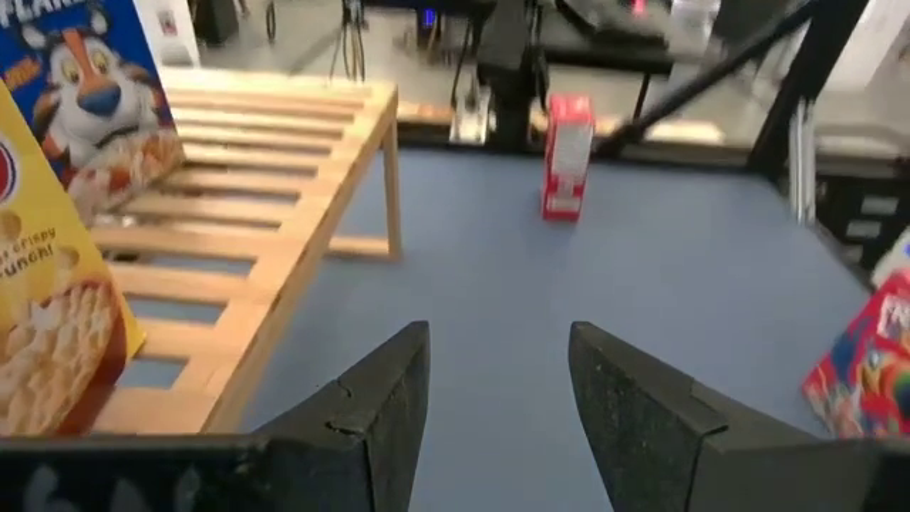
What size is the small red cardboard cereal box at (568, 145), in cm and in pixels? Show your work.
True span ≈ 13.3 cm
Edge pixels: (563, 219), (573, 96)
Span in the image = √((573 - 563)² + (219 - 96)²) = 123 px
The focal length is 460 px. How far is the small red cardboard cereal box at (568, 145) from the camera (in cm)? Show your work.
Distance from the camera = focal length · true span / span in the image = 460 · 13.3 / 123 = 49.7 cm
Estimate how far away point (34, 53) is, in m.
0.171
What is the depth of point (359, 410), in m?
0.064
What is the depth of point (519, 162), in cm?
63.8
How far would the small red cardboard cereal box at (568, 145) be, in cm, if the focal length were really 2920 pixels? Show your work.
Distance from the camera = focal length · true span / span in the image = 2920 · 13.3 / 123 = 315.7 cm
